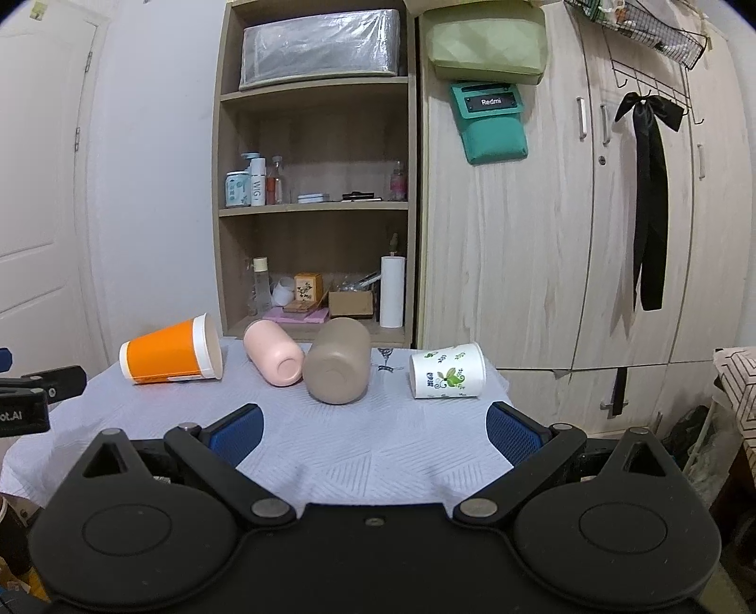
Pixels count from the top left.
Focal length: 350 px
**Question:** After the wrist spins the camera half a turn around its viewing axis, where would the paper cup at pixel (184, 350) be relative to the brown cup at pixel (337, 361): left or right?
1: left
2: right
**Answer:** 2

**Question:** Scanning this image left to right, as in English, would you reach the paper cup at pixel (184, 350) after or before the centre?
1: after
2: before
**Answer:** 2

